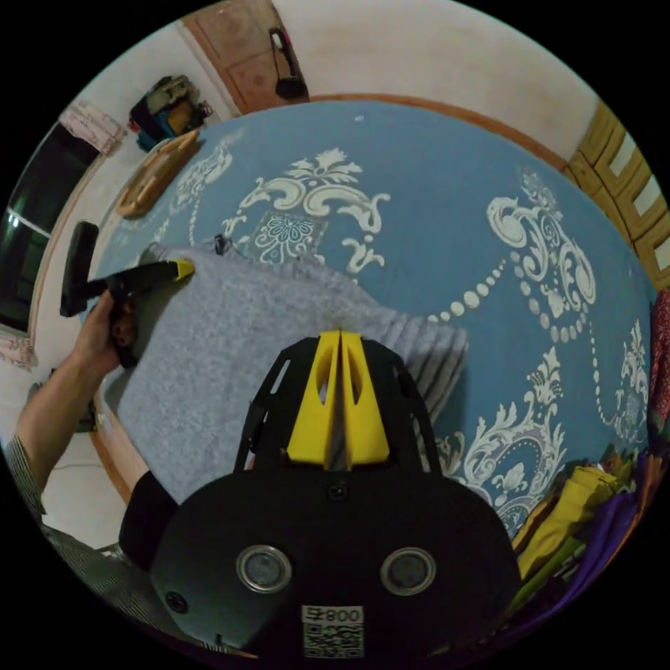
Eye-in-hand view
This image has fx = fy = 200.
3D dist the surface at (194, 212) to the surface at (305, 218)	11in
sensor-to-surface at (374, 266) distance	9in
the surface at (495, 317) distance to camera	7in
farthest of the surface at (194, 212) and the surface at (305, 218)	the surface at (194, 212)
range the surface at (374, 198) to the surface at (395, 224)	2in
farther from lens, the surface at (499, 428) or the surface at (395, 224)	the surface at (395, 224)
depth to the surface at (374, 198)	9in
